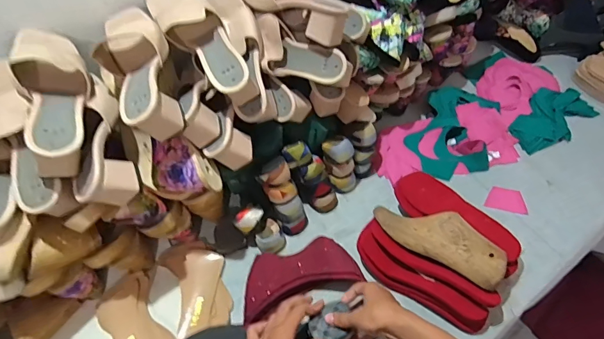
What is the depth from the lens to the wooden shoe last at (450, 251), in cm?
66.9
